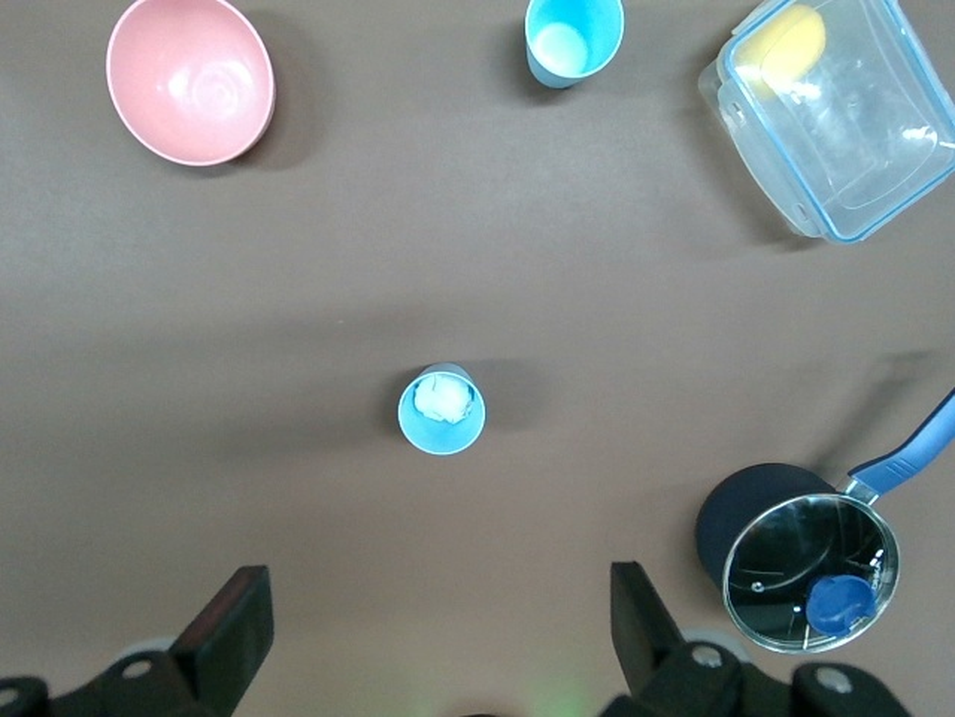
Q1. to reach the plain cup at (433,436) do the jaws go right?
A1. No

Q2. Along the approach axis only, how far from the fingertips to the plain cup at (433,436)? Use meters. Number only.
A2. 0.376

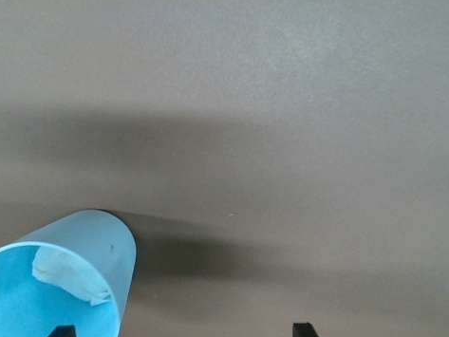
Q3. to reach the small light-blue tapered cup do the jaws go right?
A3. No

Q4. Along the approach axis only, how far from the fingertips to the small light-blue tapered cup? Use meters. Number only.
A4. 0.048

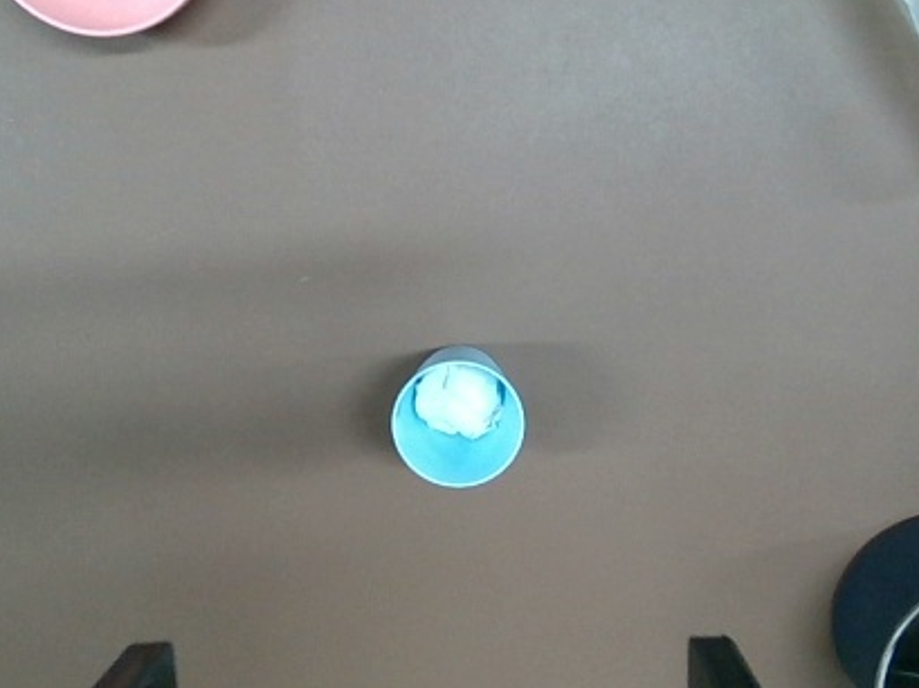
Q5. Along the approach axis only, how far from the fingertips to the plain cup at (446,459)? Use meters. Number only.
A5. 0.368

